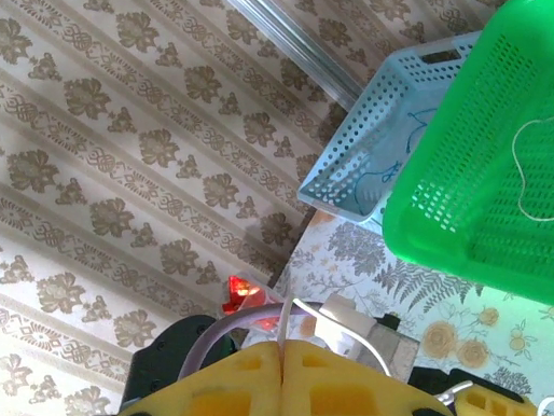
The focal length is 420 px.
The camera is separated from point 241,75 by 78 cm.
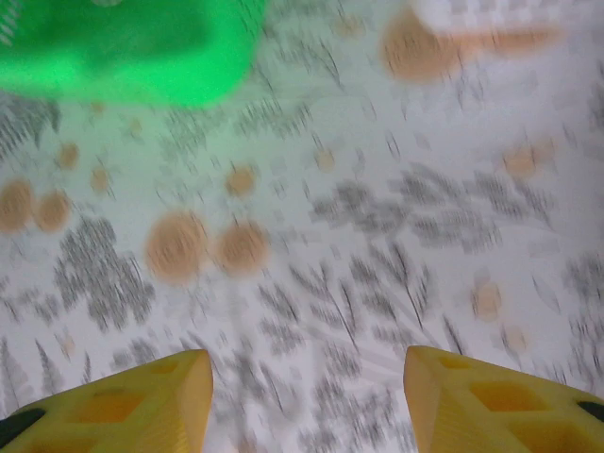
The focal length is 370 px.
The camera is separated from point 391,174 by 18 cm.
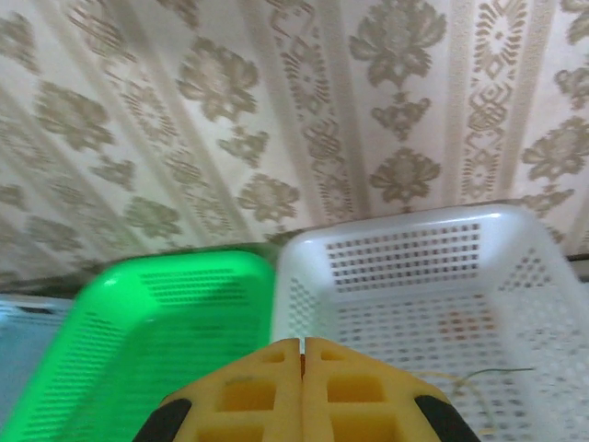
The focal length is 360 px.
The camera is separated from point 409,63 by 27 cm.
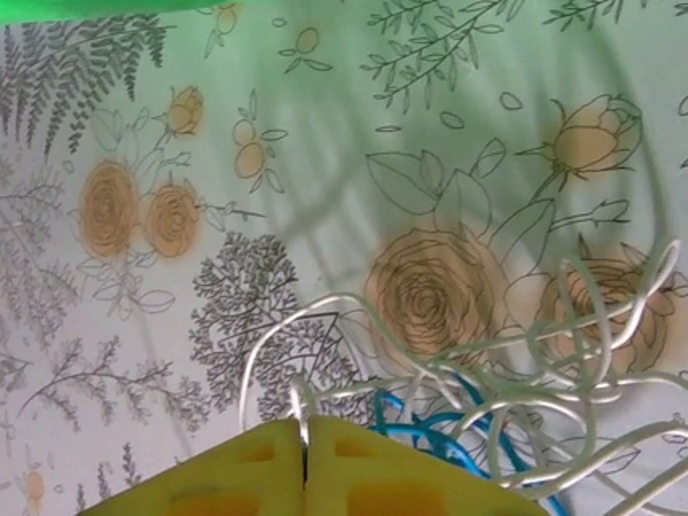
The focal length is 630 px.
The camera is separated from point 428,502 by 7 cm.
